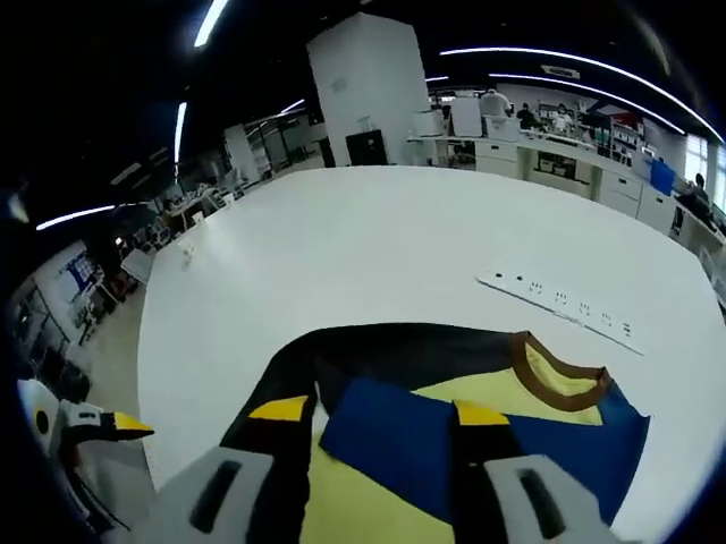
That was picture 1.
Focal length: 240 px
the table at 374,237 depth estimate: 48.5 cm
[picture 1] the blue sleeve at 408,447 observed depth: 17.5 cm
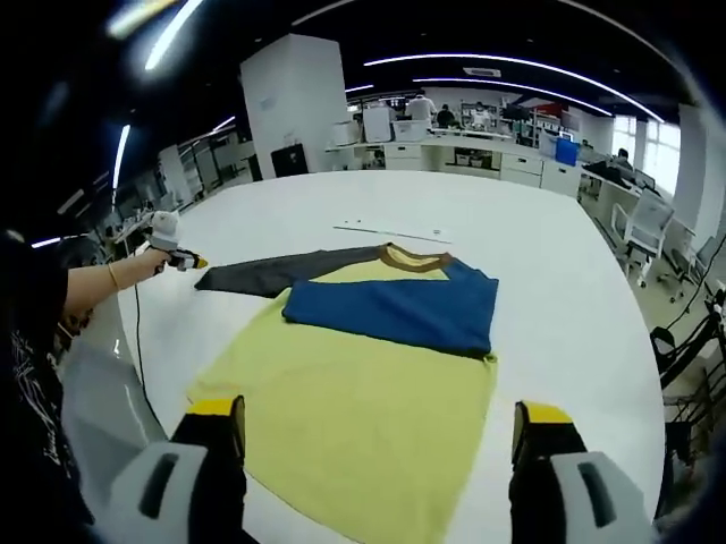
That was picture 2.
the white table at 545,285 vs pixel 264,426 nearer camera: pixel 264,426
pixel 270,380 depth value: 26.9 cm
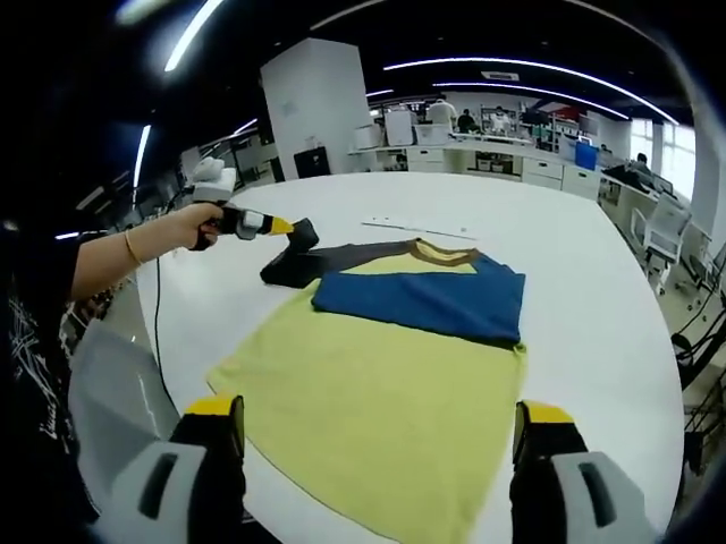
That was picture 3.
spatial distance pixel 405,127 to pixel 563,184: 163.5 cm
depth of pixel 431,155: 202.9 cm
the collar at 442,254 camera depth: 42.8 cm
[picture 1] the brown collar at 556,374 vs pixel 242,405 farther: pixel 242,405
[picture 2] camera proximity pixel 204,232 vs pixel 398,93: pixel 204,232
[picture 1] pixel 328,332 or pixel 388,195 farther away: pixel 388,195
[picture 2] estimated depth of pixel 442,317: 31.0 cm
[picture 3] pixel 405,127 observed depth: 202.3 cm
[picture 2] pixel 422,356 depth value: 27.6 cm
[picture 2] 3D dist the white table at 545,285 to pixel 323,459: 41.8 cm
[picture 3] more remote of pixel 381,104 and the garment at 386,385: pixel 381,104
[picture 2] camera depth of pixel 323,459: 19.1 cm
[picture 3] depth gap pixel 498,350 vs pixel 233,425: 17.9 cm
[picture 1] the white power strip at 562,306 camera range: 25.7 cm
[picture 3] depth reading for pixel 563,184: 147.5 cm
